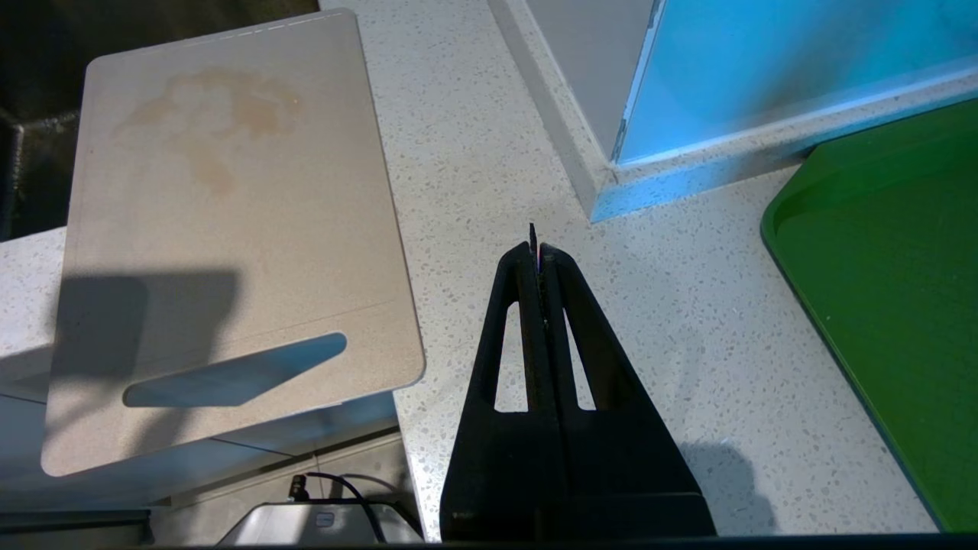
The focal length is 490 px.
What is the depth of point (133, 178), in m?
0.404
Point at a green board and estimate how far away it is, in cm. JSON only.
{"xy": [885, 289], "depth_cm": 34.4}
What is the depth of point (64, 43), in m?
0.643
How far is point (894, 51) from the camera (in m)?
0.312
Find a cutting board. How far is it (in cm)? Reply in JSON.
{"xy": [228, 230], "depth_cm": 38.2}
